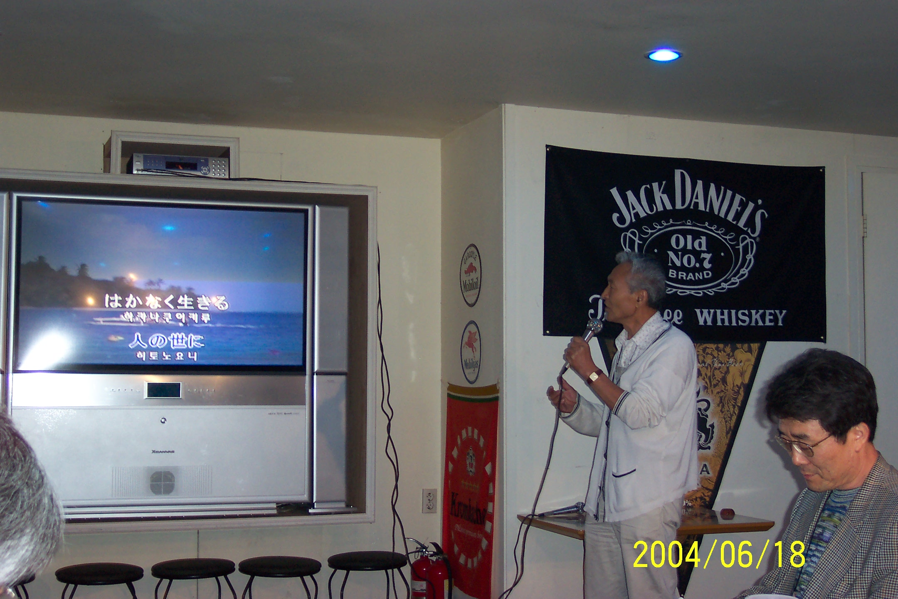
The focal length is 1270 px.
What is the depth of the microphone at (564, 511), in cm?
549.8
